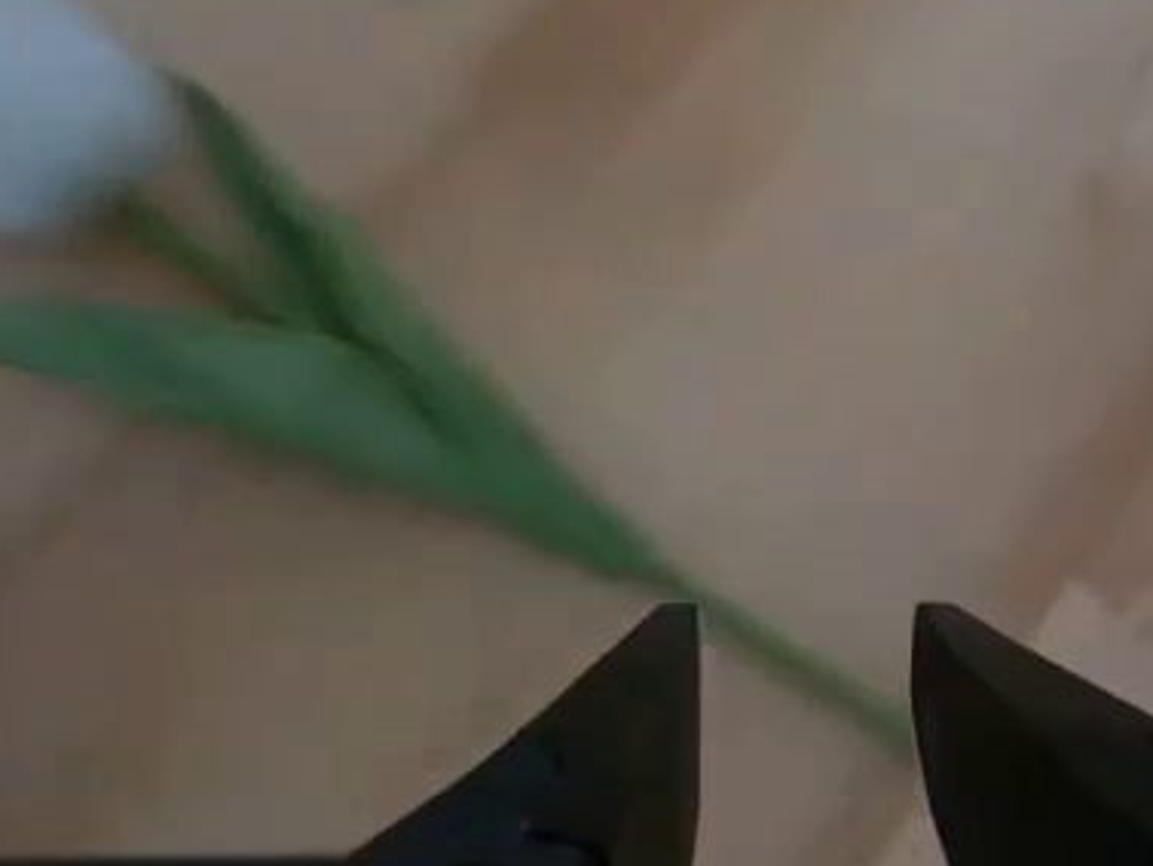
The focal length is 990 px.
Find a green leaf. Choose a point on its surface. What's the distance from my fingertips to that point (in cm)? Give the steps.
Where the fingertips would meet: at (813, 647), depth ≈ 11.0 cm
Green leaf: at (276, 387), depth ≈ 15.1 cm
Ahead = object depth − fingertip depth = 15.1 − 11.0 = 4.1 cm
Right of the fingertips ≈ -7.8 cm
Down from the fingertips ≈ -3.2 cm
Total distance = √(ahead² + right² + down²) = √(4.1² + (-7.8)² + (-3.2)²) = 9.4 cm
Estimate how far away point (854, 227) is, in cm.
18.8
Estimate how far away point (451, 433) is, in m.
0.160
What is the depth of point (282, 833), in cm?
14.8
